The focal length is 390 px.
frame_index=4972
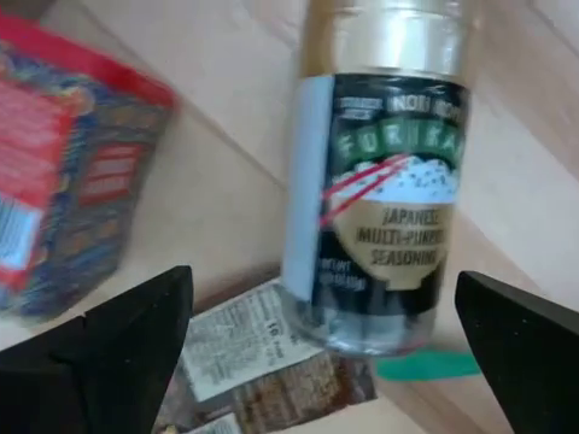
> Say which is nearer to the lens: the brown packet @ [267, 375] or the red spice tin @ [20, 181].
the red spice tin
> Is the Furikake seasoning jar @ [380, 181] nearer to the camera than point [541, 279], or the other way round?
the Furikake seasoning jar @ [380, 181]
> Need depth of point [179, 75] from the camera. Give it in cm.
approximately 16.4 cm
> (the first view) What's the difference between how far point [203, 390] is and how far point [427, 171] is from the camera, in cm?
approximately 5.6 cm
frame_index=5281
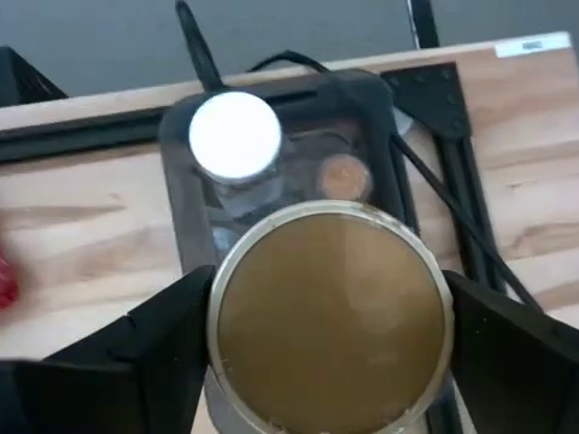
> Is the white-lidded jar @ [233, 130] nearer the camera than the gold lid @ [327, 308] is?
no
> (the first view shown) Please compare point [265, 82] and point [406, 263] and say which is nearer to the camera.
point [406, 263]
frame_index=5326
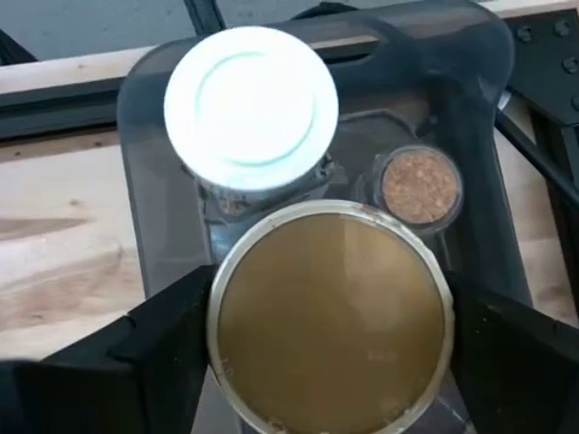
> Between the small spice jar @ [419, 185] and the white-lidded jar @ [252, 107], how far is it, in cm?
approximately 8.1 cm
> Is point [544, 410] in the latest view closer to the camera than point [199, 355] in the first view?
yes
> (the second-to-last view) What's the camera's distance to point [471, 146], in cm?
approximately 30.1 cm
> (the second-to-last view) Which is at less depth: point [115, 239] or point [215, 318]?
point [215, 318]
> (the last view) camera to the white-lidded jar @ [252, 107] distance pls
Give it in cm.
approximately 10.2 cm
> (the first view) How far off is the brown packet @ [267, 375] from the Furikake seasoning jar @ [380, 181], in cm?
approximately 10.9 cm
